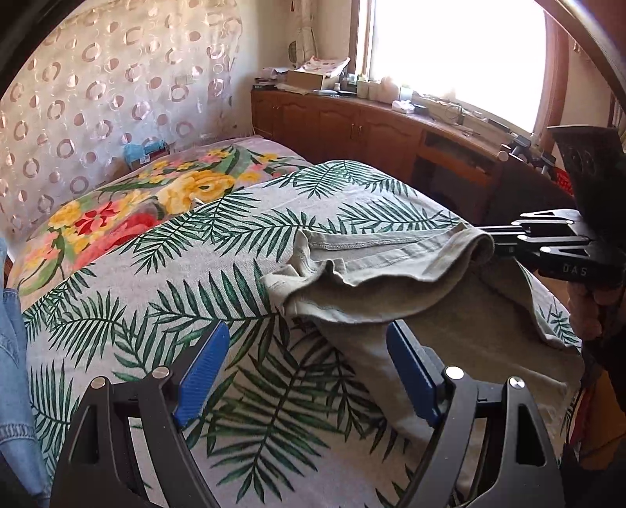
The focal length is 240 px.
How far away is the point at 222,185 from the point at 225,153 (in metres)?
0.335

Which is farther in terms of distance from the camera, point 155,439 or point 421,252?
point 421,252

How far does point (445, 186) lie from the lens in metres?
1.066

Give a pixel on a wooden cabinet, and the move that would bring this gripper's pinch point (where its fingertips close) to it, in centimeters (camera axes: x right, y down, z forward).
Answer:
(371,128), offset (35.1, -76.4, 100.8)

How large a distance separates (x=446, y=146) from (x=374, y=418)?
1179mm

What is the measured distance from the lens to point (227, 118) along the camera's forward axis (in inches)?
61.95

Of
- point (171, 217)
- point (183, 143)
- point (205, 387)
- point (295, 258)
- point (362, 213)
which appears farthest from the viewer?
point (183, 143)

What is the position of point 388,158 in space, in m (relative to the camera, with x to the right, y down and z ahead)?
(0.438, -0.561, 1.167)

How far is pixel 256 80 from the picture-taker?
1489mm

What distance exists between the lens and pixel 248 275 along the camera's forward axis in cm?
18.4

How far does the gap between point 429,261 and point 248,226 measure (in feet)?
0.553

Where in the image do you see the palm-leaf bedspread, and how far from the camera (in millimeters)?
[195, 253], 196 millimeters

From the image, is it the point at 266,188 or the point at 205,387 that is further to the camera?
the point at 266,188

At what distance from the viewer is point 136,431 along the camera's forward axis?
91 mm

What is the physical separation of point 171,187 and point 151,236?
69.3 cm

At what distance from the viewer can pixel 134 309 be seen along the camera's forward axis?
151 millimetres

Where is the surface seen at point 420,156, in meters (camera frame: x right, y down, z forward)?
(0.563, -0.533, 1.033)

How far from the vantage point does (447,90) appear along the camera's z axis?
3.444 ft

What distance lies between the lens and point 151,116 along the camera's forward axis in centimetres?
117.7
